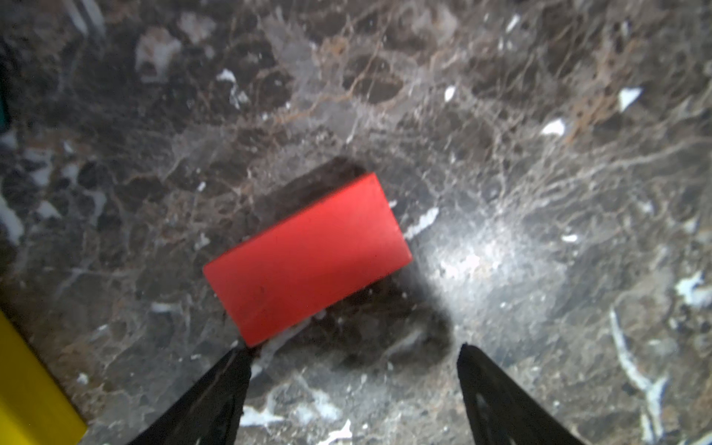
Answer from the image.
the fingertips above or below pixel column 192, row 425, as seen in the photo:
above
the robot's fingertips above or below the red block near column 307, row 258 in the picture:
below
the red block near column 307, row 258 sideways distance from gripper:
13 mm to the left
